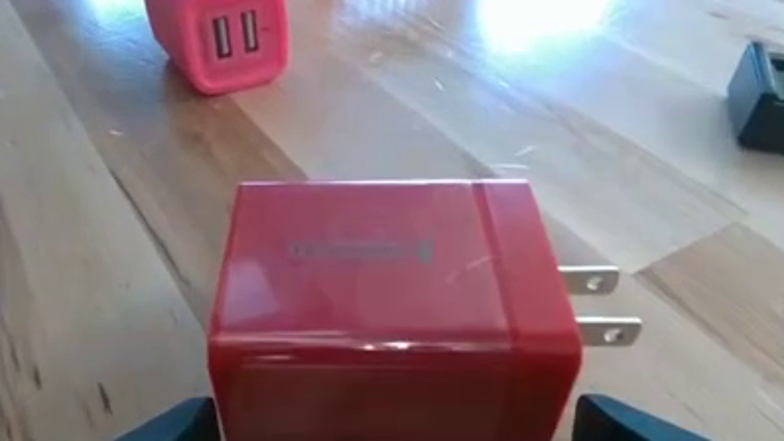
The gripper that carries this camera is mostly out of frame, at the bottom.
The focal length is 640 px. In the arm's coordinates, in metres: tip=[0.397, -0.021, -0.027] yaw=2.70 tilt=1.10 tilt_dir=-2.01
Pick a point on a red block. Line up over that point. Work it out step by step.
Red block: pixel (394, 333)
Spot straight below the gripper: (409, 418)
Offset right in the image ≈ -0.003 m
Offset up in the image ≈ 0.002 m
Image right, in the arm's axes = (cos(yaw), sin(yaw)) = (cos(2.70), sin(2.70)) = (-0.904, 0.427)
Image up, in the arm's axes = (-sin(yaw), cos(yaw)) = (-0.427, -0.904)
Move = offset right × image right + offset up × image up = -0.003 × (-0.904, 0.427) + 0.002 × (-0.427, -0.904) = (0.002, -0.003) m
Goal = tip + move = (0.397, -0.021) + (0.002, -0.003) = (0.399, -0.024) m
Length of the move = √(0.002² + (-0.003)²) = 0.004 m
Already lined up (within 0.02 m)? 0.004 < 0.02, so yes
